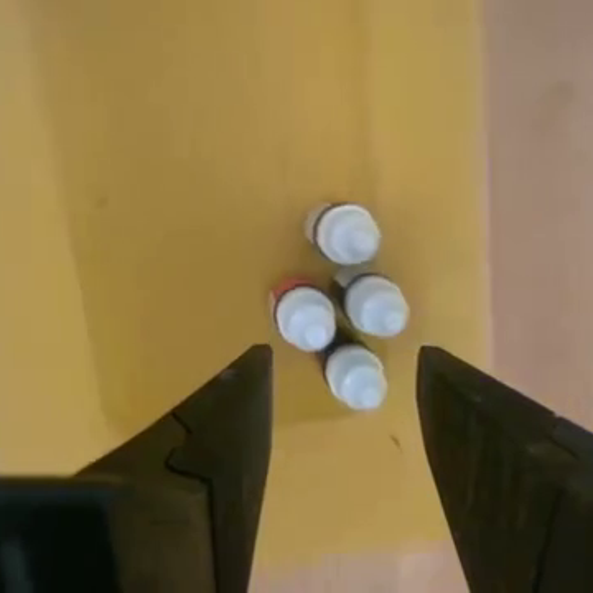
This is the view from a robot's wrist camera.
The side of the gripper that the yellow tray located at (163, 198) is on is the left.
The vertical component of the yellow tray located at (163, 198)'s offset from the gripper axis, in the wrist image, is 2.3 cm up.
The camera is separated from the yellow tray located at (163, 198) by 18.3 cm.
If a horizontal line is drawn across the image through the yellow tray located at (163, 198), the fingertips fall below it.
